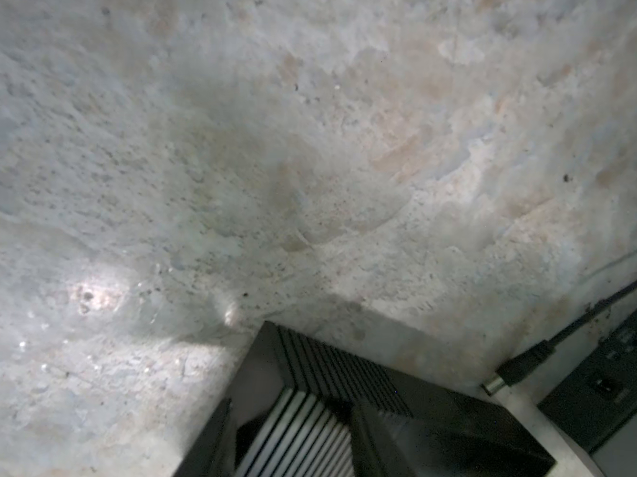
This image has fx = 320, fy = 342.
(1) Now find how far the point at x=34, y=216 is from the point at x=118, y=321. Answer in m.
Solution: 0.037 m or so.
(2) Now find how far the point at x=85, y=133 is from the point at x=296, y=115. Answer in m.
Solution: 0.057 m or so.
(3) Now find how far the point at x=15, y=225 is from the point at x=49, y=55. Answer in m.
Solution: 0.042 m or so.
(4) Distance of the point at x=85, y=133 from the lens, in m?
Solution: It's roughly 0.078 m from the lens.
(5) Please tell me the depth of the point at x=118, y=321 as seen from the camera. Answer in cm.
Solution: It's about 9.6 cm away.
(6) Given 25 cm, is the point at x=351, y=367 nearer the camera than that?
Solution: yes
